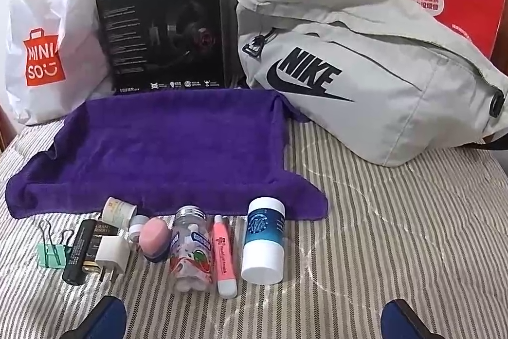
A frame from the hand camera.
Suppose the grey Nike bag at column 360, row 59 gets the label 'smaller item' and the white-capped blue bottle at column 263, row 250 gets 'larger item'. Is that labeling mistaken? yes
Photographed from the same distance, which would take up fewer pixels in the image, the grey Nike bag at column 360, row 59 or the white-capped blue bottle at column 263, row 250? the white-capped blue bottle
